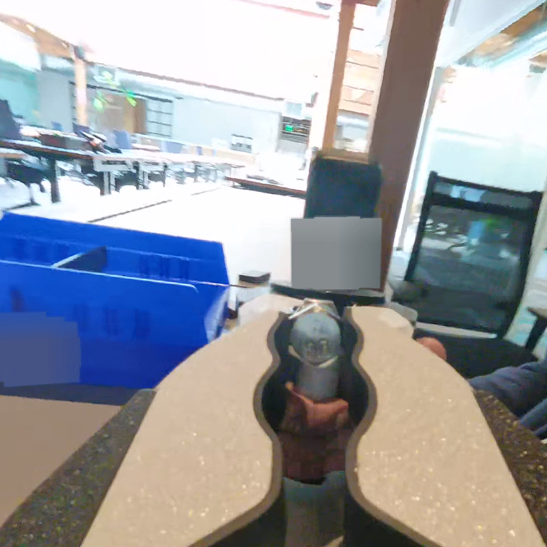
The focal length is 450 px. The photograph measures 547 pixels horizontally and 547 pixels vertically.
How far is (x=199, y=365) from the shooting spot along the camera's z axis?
3.97 inches

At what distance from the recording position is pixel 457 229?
1.685 metres

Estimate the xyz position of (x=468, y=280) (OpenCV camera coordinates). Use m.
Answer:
(0.751, 0.042, 1.673)

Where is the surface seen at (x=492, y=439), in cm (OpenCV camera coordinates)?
(4.0, 3.0, 7.4)

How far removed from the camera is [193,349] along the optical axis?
15.06 inches

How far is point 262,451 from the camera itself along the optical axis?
0.075 meters

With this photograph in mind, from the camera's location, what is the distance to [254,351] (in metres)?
0.104

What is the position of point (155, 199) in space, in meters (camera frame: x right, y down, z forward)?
(-0.423, -0.243, 1.773)

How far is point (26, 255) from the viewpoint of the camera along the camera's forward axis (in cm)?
56.2

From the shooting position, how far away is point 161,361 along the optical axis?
1.270 ft

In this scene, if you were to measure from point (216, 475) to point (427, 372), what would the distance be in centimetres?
5.0

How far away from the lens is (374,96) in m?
1.873

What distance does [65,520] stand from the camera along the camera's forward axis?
0.065 meters
